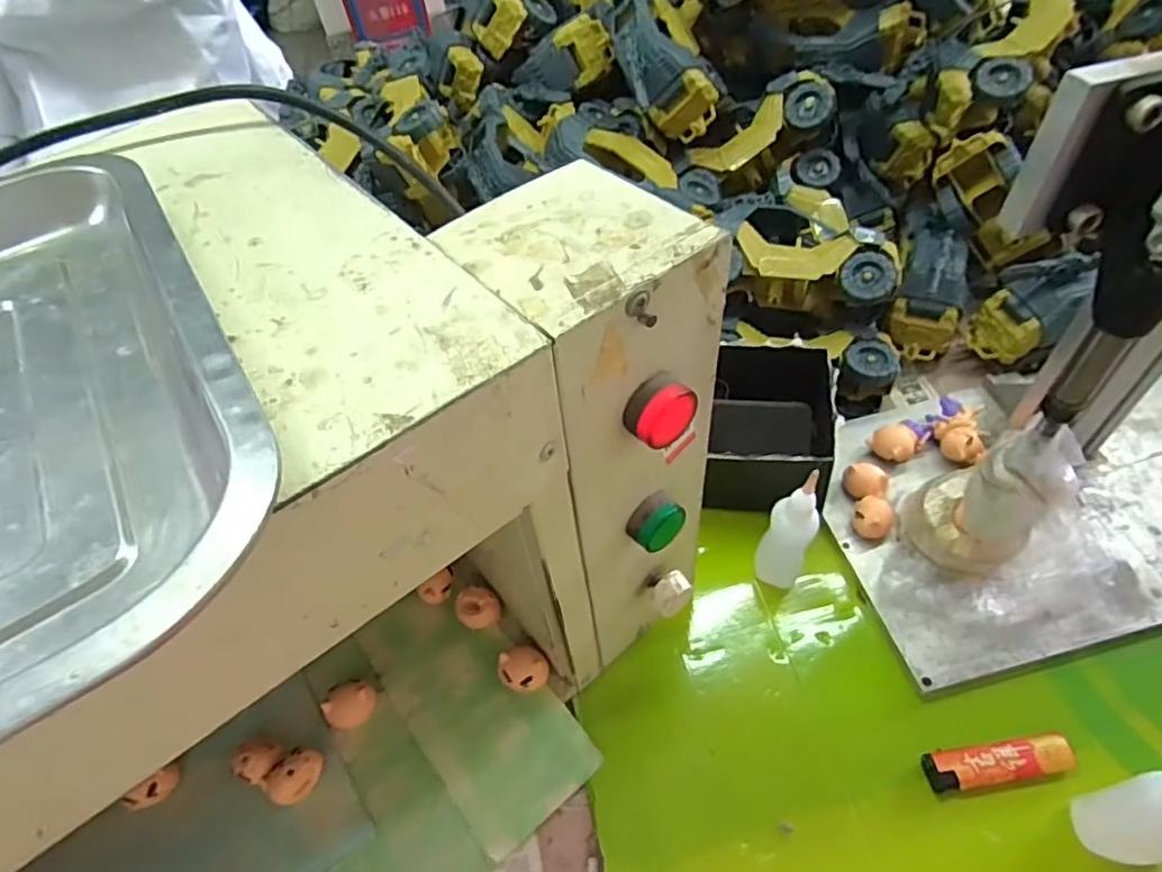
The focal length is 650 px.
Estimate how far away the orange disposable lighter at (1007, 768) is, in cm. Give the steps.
Edge pixels: (924, 776), (1074, 753)
Actual size ≈ 8.4 cm
Apparent size = √((1074 − 924)² + (776 − 753)²) = 152 px
Depth = focal length × actual size / apparent size = 650 × 8.4 / 152 = 35.9 cm
